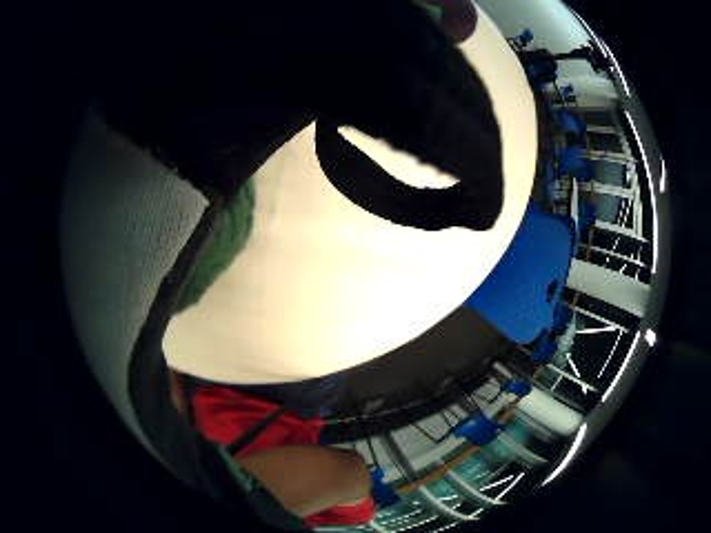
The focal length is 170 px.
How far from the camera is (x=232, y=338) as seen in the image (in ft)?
0.375

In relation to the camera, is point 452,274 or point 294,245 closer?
point 294,245

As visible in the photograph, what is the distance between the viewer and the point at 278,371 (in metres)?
0.143

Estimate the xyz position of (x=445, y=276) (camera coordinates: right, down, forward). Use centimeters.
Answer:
(9.5, 2.2, 17.5)

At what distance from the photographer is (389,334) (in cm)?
17.0

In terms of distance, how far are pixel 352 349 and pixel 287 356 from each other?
0.214ft

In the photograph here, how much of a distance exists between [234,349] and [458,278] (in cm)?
25.3

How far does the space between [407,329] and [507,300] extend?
1.388 ft

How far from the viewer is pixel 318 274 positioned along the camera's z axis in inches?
4.94

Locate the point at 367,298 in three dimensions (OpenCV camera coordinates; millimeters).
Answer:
(6, 38, 146)

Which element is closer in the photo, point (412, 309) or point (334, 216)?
point (334, 216)

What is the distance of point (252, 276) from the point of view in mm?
109

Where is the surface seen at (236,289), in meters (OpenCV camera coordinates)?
(-0.093, 0.025, 0.106)

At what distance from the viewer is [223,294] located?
103 millimetres

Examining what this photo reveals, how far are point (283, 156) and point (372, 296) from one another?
0.429ft

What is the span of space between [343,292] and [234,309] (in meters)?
0.091

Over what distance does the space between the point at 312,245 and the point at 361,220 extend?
40 millimetres

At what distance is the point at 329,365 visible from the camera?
0.159m

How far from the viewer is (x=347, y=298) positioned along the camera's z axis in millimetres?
140

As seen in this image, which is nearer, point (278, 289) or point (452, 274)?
point (278, 289)

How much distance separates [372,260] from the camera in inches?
5.40
